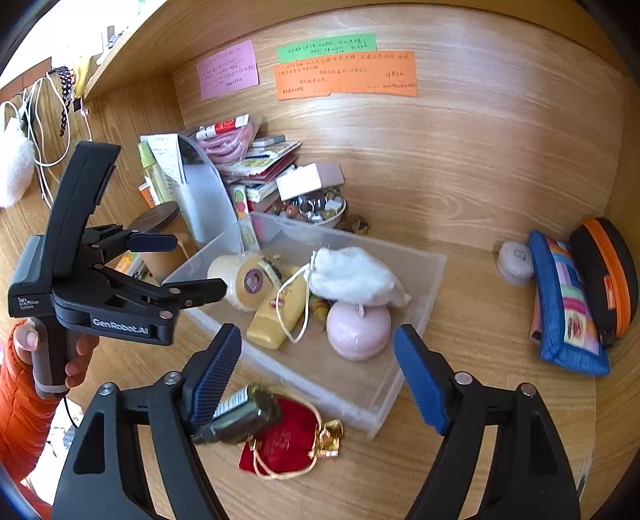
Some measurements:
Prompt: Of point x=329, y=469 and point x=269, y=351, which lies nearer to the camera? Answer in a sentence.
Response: It's point x=329, y=469.

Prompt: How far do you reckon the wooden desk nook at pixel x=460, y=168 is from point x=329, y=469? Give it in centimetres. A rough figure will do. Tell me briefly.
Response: Straight line: 37 cm.

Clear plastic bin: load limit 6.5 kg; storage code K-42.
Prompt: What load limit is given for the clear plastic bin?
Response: The load limit given for the bin is 6.5 kg.

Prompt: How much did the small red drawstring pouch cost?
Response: The photo can't tell us what the pouch cost.

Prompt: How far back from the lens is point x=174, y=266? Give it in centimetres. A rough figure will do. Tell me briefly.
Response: Depth: 30 cm.

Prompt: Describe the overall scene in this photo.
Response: A curved wooden nook holds a clear plastic bin of small items, with books, papers and pouches arranged around it. Coloured notes are stuck to the back wall and white cables hang at the left. Black gripper jaws with blue pads reach in from the bottom, while a hand in an orange sleeve holds another black device on the left.

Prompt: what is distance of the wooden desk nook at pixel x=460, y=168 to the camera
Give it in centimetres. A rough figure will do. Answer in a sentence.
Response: The camera is 27 cm from the wooden desk nook at pixel x=460, y=168.

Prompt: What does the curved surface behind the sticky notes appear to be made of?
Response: It appears to be made of light-coloured wood or a wood-look laminate.

